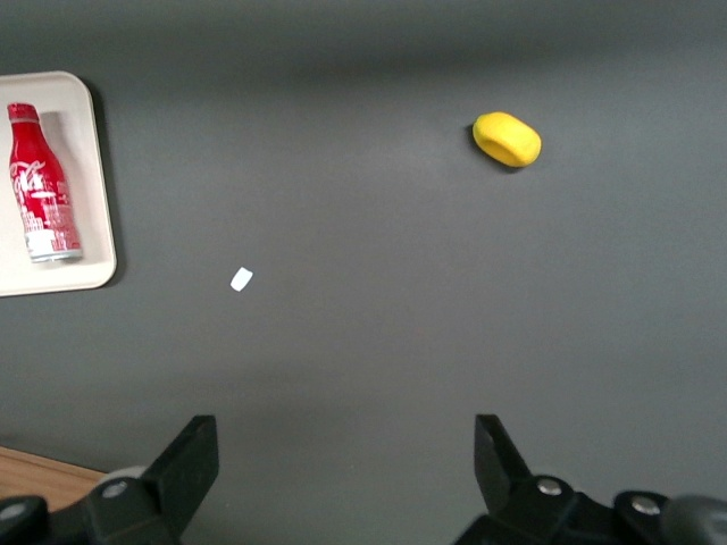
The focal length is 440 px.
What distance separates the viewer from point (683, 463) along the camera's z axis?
0.604 m

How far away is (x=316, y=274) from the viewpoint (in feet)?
1.874

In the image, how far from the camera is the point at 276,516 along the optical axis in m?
0.596

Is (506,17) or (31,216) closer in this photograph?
(31,216)

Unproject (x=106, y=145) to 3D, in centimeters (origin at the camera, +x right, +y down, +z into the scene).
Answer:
(-33.6, -16.3, 55.5)

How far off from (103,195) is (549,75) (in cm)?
59.1

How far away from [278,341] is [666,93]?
601 millimetres

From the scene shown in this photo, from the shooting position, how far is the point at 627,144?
56.8cm

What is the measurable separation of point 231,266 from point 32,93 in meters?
0.329

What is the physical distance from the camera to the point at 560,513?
8.6 centimetres

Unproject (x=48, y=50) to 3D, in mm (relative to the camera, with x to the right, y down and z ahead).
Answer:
(-401, -279, 543)

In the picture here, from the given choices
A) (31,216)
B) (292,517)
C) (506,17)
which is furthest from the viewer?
(292,517)

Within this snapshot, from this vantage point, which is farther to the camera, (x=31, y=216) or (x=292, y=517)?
(x=292, y=517)

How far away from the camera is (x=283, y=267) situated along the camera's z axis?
1.868 ft

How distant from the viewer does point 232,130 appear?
1.820 feet

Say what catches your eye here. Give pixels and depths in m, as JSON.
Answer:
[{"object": "coke bottle", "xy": [42, 182], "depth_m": 0.507}, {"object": "tray", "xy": [100, 172], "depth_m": 0.554}]

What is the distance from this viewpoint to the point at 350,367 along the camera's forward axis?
1.907 ft

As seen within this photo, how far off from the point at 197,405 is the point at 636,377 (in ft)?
1.953
